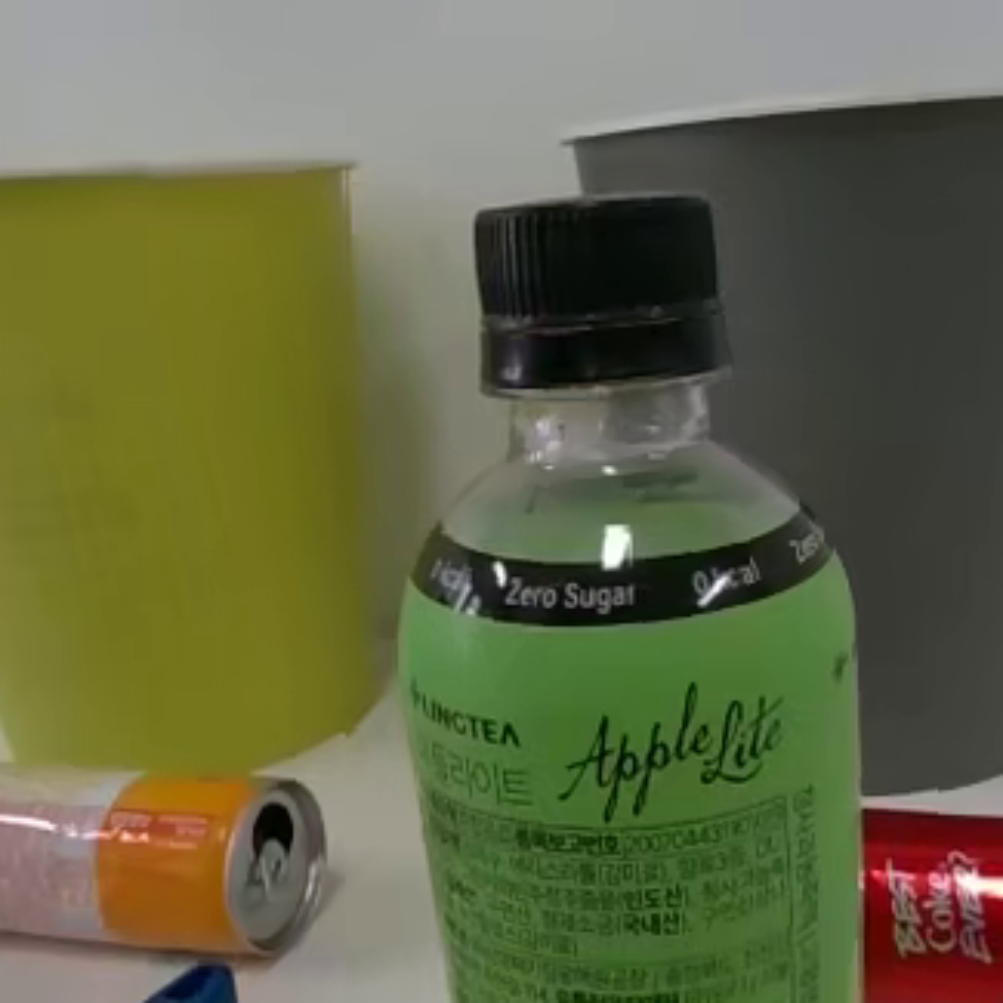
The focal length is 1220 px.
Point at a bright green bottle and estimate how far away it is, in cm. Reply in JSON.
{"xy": [637, 936], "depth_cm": 14.9}
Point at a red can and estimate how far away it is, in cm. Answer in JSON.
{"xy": [967, 924], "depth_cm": 28.8}
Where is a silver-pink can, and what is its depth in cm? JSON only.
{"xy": [131, 859], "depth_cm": 34.7}
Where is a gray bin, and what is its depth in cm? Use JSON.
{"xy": [921, 418], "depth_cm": 37.9}
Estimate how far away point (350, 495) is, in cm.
50.2
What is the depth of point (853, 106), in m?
0.332
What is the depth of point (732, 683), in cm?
14.1
